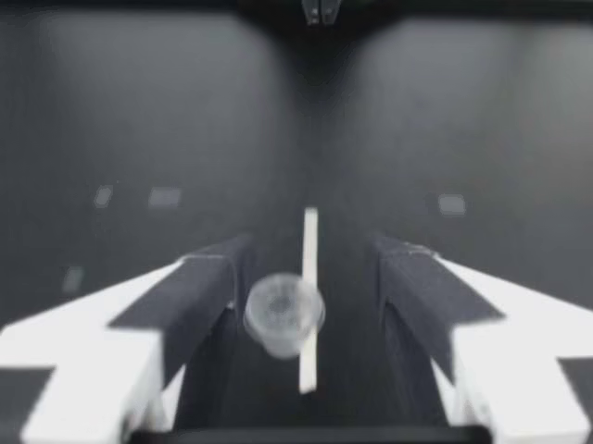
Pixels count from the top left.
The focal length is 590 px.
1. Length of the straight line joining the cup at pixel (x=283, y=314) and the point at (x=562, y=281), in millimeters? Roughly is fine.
189 mm.
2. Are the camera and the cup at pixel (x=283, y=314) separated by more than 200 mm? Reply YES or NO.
YES.
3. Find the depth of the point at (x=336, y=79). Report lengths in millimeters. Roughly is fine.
549 mm.
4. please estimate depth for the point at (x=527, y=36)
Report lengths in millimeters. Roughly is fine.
606 mm.
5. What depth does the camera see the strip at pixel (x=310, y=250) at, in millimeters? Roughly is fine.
409 mm.
